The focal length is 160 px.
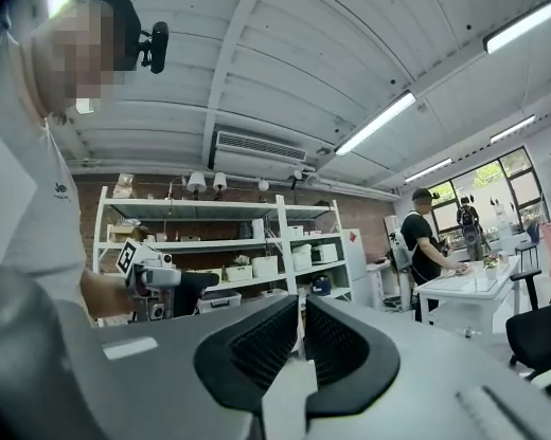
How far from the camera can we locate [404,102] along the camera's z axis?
1.101m

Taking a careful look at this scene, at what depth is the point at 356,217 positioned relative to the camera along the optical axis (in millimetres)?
3693

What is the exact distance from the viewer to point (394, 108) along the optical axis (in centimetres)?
120.8

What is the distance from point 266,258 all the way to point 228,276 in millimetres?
458

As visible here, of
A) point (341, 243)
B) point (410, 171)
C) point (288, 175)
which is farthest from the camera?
point (410, 171)

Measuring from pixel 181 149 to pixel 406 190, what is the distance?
6091 mm

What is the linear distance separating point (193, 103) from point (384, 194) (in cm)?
468.5

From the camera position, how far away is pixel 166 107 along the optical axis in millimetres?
1480

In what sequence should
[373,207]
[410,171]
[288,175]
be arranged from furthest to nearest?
[373,207] > [410,171] > [288,175]

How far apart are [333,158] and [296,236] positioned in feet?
5.102

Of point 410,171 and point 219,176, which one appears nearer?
point 219,176

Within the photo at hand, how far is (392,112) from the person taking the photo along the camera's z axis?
1.263 metres

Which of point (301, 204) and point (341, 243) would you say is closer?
point (341, 243)

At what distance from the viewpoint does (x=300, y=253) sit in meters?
1.998

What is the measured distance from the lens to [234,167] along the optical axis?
2.402 meters

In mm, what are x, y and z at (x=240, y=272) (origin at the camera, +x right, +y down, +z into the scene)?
(-377, 545, 1639)

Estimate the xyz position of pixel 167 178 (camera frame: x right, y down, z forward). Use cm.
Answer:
(-170.2, -63.5, 229.1)

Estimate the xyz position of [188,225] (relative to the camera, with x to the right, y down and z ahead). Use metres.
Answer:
(-1.211, 0.084, 2.129)

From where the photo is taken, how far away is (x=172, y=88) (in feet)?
4.174

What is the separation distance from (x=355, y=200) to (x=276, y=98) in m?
3.224

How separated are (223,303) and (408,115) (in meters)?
3.442

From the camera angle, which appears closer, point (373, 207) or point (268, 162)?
point (268, 162)

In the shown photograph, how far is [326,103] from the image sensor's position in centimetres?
162.8
